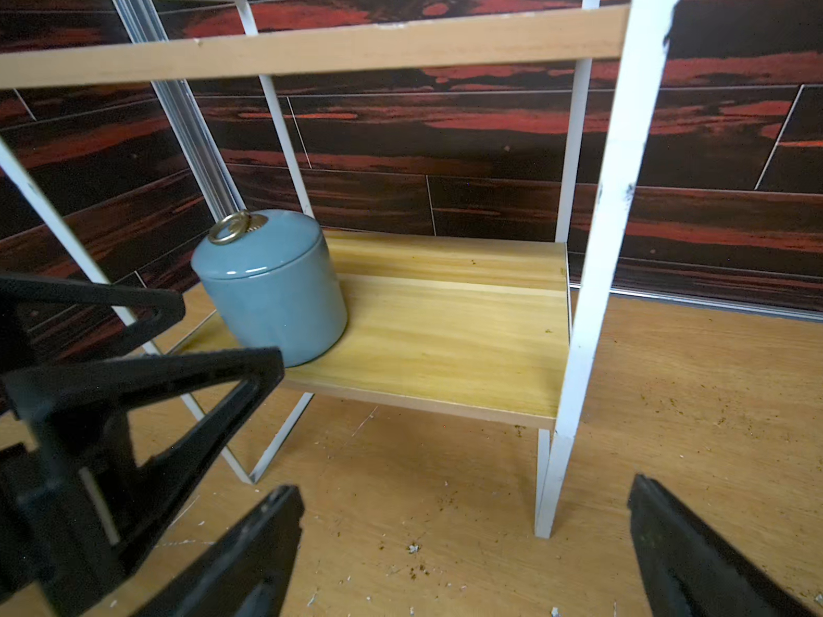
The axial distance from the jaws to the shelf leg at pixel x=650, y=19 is 55mm.
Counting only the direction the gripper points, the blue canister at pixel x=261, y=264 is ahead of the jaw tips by 124mm.
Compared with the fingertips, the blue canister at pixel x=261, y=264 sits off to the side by 113mm to the left.
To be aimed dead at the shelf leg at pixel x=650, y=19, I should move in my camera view up.
